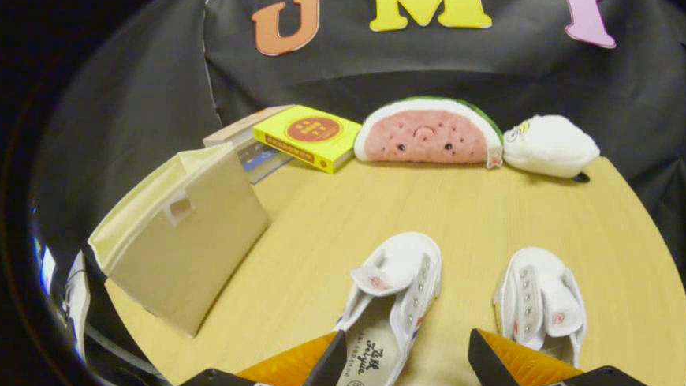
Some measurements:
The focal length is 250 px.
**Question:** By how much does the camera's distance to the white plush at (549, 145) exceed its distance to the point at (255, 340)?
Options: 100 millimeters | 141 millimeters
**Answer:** 100 millimeters

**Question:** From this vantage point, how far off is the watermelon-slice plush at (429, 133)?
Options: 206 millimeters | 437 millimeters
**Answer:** 437 millimeters

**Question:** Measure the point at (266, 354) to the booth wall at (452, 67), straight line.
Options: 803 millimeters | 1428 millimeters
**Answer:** 803 millimeters

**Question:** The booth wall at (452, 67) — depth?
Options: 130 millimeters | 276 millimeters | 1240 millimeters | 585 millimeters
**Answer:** 585 millimeters

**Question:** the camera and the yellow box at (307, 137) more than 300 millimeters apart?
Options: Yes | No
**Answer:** Yes

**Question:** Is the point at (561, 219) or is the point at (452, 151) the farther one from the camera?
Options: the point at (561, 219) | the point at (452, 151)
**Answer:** the point at (452, 151)

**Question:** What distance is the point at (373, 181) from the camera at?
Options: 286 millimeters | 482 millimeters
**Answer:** 482 millimeters

